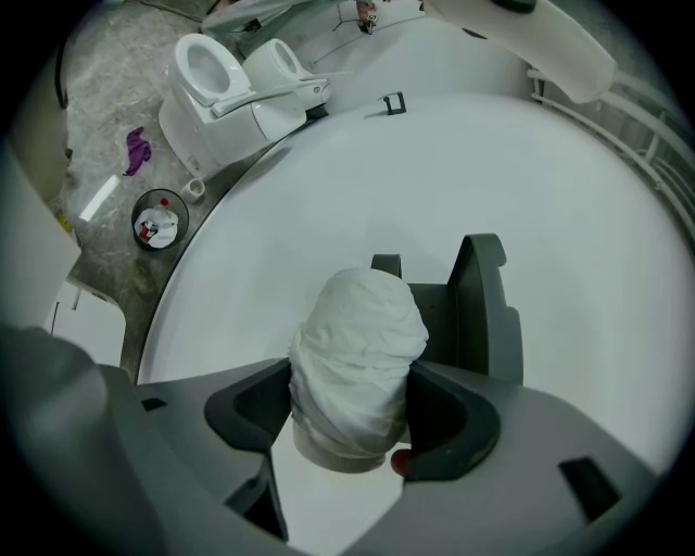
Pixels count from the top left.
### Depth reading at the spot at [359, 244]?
That's 0.255m.

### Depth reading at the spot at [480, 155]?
That's 0.266m.

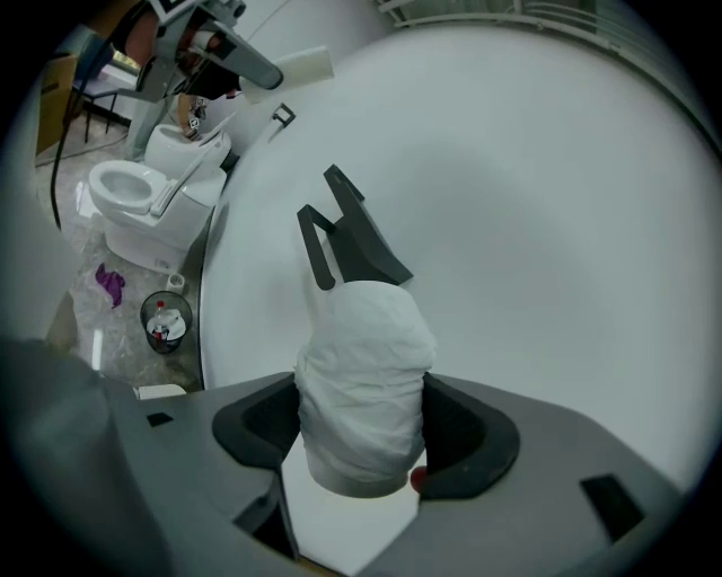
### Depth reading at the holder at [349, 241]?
That's 0.285m.

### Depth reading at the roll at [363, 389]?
That's 0.079m.

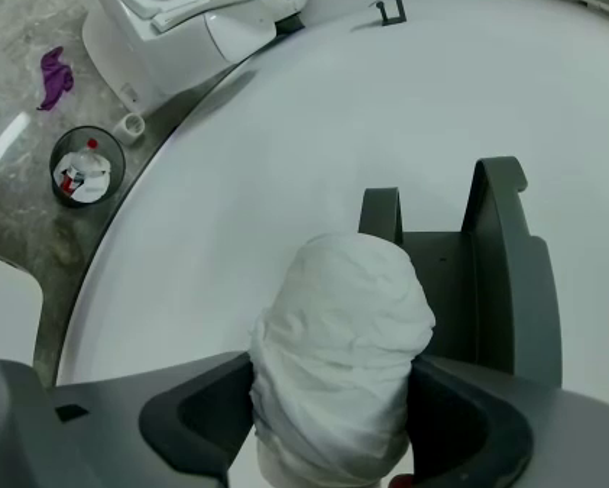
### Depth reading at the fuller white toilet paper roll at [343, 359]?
That's 0.071m.

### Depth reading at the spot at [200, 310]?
That's 0.282m.

